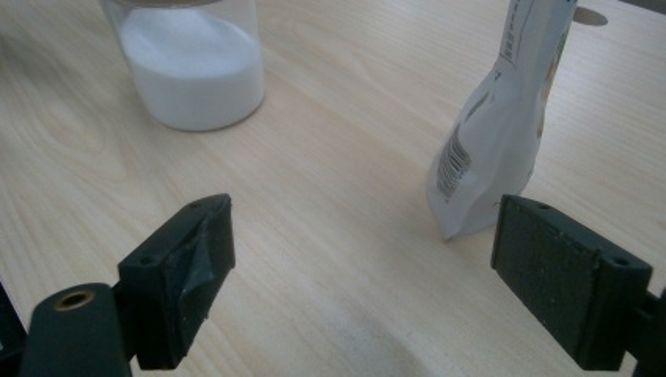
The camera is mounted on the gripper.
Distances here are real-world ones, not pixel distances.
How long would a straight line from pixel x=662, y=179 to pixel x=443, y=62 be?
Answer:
16.5 centimeters
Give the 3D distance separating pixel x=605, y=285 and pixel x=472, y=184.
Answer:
8.5 centimeters
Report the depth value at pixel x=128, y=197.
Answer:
17.9 centimeters
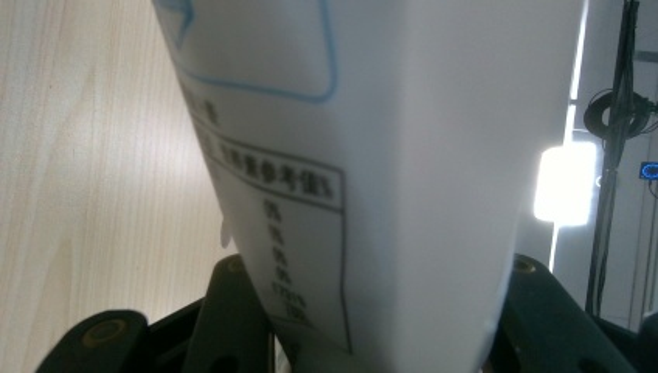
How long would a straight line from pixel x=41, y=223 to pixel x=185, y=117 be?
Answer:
14.4 centimeters
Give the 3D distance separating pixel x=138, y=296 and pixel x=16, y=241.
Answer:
10.8 centimeters
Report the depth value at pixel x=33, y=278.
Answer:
14.4 centimeters
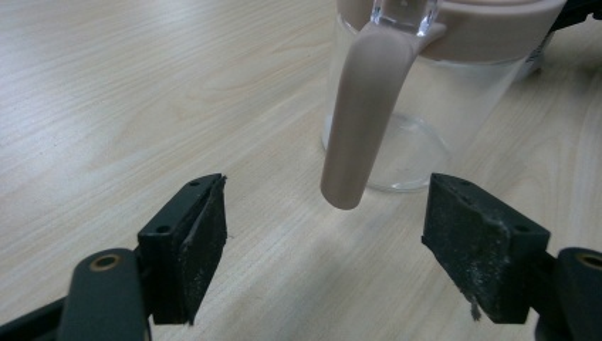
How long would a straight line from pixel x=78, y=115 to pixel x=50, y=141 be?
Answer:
2.3 centimeters
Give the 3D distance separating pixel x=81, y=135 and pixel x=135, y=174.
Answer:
4.8 centimeters
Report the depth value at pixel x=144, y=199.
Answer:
15.0 centimeters
